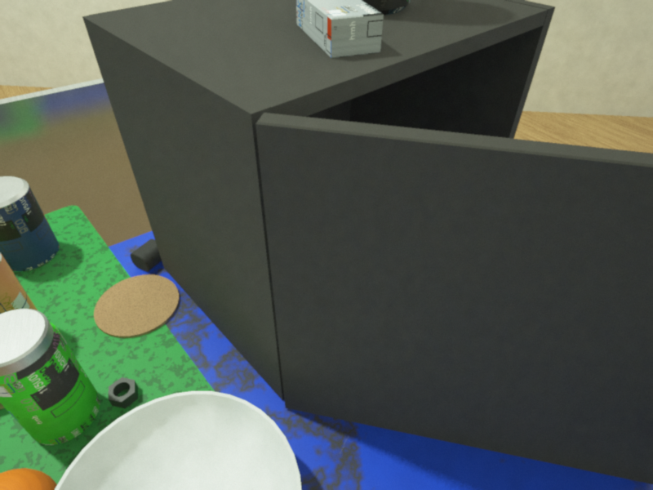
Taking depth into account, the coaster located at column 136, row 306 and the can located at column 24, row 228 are 0.179 metres apart.
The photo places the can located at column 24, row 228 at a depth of 0.568 metres.
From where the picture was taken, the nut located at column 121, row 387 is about 0.470 metres away.
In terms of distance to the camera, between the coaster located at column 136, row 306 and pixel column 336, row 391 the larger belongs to the coaster located at column 136, row 306.
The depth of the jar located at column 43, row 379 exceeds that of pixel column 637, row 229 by 0.130 metres.
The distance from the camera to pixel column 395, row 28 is 0.384 metres.
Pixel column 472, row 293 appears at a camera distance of 0.299 metres.
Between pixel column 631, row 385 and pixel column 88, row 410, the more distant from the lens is pixel column 88, row 410.
